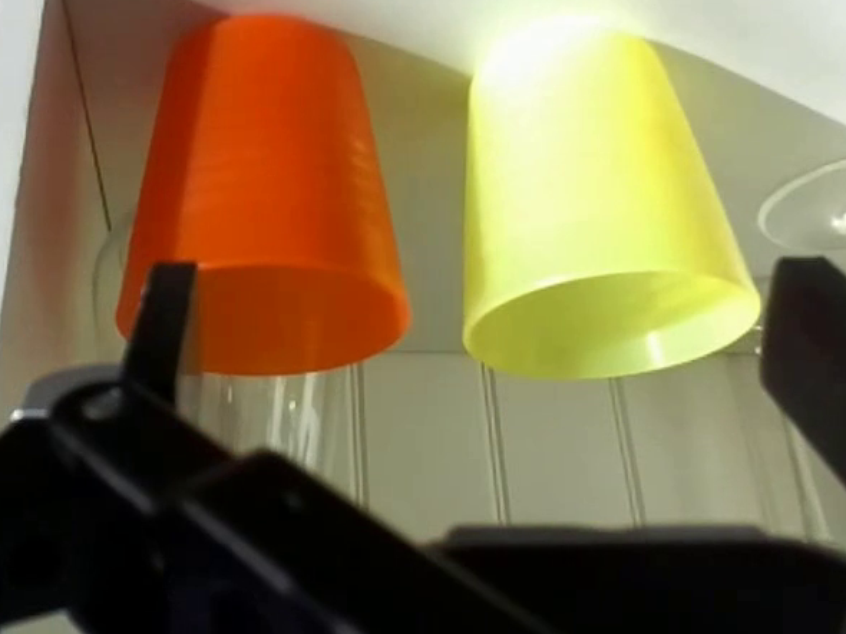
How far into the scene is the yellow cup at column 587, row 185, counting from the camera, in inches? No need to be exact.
Approximately 11 inches
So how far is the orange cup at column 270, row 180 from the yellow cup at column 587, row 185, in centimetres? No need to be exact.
Approximately 8 centimetres
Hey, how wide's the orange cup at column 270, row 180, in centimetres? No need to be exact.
Approximately 6 centimetres
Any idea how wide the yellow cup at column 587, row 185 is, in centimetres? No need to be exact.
Approximately 7 centimetres
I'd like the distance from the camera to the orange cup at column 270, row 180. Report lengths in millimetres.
Approximately 257 millimetres
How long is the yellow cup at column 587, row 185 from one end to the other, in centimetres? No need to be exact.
Approximately 10 centimetres
